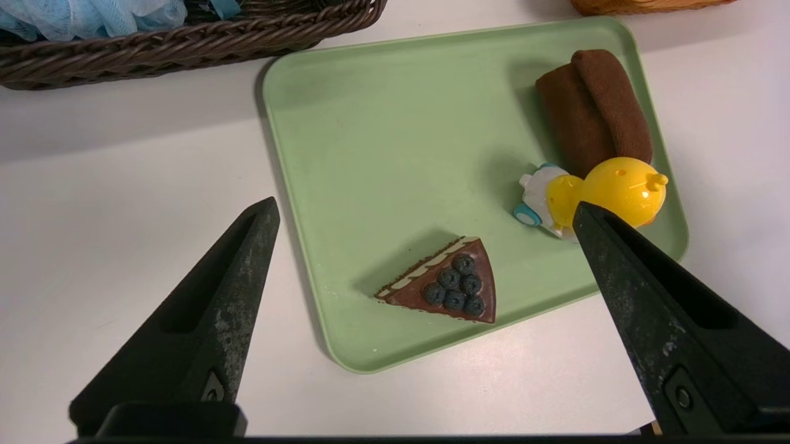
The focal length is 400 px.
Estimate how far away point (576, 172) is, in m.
0.37
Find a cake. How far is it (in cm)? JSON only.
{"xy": [445, 285], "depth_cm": 29.8}
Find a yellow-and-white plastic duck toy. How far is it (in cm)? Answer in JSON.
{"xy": [624, 185], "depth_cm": 27.2}
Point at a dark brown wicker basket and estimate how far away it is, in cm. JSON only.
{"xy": [278, 26], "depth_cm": 24.4}
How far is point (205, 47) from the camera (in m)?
0.23
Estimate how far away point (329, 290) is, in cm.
32.5
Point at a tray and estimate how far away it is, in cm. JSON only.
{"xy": [410, 127], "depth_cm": 35.7}
